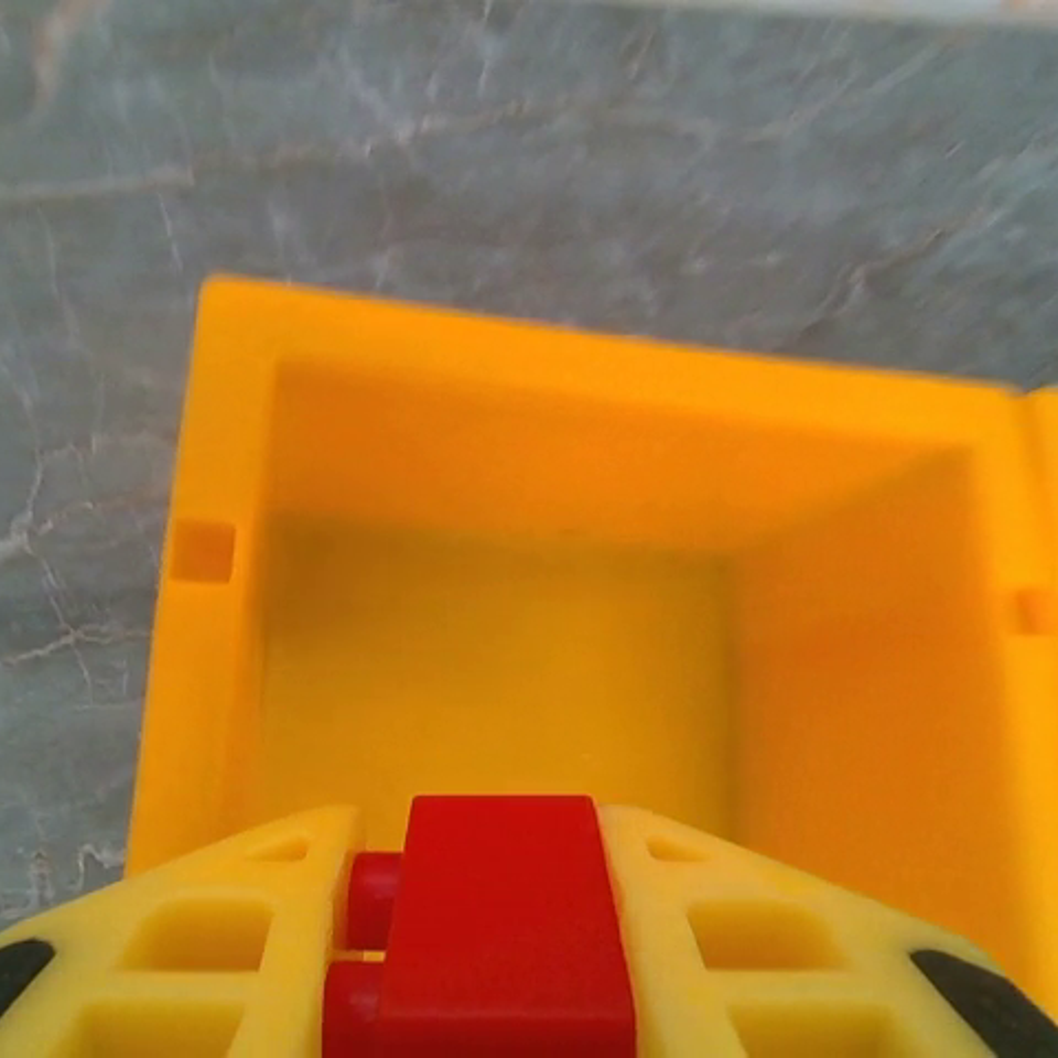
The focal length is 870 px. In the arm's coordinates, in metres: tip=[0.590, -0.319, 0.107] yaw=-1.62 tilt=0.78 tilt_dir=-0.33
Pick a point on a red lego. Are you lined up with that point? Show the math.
Red lego: pixel (499, 937)
Where the gripper would land, going straight down: (476, 851)
Gap right in the picture: about -0.005 m, ignoring height (the point only appears right of the landing spot because of the viewpoint)
Gap up in the picture: about -0.005 m
Picture right, in the arm's axes = (cos(yaw), sin(yaw)) = (cos(-1.62), sin(-1.62)) = (-0.049, -0.999)
Picture up, in the arm's axes = (-sin(yaw), cos(yaw)) = (0.999, -0.049)
Move = gap right * picture right + gap up * picture up = -0.005 * (-0.049, -0.999) + (-0.005) * (0.999, -0.049) = (-0.005, 0.005) m
Target = tip + move = (0.590, -0.319) + (-0.005, 0.005) = (0.585, -0.314) m
Distance to move = sqrt((-0.005)^2 + 0.005^2) = 0.007 m
Lined up (within 0.02 m)? 0.007 < 0.02, so yes
